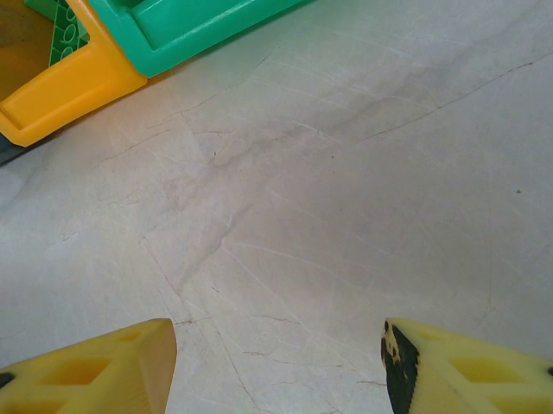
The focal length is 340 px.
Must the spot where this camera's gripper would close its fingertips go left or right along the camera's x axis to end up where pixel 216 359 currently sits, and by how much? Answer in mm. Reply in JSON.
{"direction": "left", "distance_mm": 29}

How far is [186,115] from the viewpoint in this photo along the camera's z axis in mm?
196

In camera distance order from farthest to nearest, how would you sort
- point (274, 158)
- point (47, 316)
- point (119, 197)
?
point (47, 316), point (119, 197), point (274, 158)

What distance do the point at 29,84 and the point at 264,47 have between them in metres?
0.139

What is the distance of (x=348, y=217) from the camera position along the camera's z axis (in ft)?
0.464

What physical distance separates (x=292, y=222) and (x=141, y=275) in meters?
0.101

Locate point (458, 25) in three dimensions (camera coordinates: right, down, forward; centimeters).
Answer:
(7.2, -7.1, 13.0)

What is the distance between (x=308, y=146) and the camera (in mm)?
155

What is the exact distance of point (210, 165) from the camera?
182 millimetres

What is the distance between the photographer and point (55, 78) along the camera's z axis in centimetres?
18.6

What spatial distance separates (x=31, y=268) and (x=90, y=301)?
78 mm

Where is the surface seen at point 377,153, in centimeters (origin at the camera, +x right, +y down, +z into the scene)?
(4.3, -2.2, 13.9)

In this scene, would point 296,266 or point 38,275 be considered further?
point 38,275

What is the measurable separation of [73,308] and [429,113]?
0.240 metres

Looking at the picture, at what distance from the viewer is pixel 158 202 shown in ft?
0.647

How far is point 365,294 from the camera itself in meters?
0.134

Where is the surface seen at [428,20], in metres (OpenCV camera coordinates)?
(0.063, -0.076, 0.136)

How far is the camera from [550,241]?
108 millimetres

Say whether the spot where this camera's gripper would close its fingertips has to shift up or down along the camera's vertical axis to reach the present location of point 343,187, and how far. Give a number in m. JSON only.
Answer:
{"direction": "up", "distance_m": 0.044}

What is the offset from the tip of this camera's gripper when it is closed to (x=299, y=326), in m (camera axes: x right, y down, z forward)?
(0.010, 0.016, 0.053)

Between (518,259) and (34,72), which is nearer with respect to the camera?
(518,259)

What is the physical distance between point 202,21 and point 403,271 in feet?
0.435

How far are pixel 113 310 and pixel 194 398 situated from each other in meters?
0.076

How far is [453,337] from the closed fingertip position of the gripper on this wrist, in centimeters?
4.3

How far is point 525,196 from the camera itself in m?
0.113

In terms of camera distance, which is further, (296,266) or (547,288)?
(296,266)

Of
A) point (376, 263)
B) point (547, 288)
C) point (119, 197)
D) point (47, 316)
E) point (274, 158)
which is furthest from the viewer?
point (47, 316)
